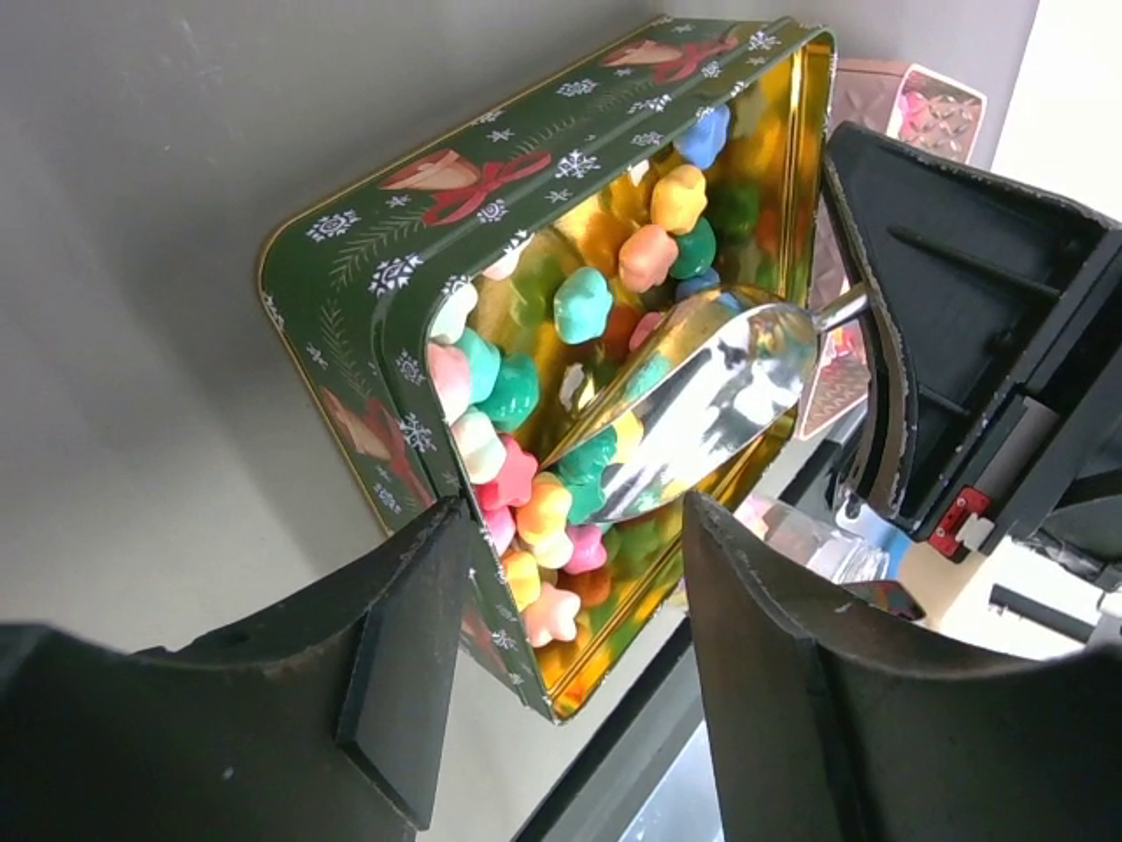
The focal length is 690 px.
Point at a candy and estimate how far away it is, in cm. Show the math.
Pixel: (579, 307)
Edges: (582, 267), (582, 342)
Size in the image = 342 - 267 = 75 px
Physical size: about 2.3 cm
Depth = focal length * physical size / size in the image = 690 * 2.3 / 75 = 21.2 cm
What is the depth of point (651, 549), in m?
0.265
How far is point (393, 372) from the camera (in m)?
0.128
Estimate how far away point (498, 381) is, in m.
0.190
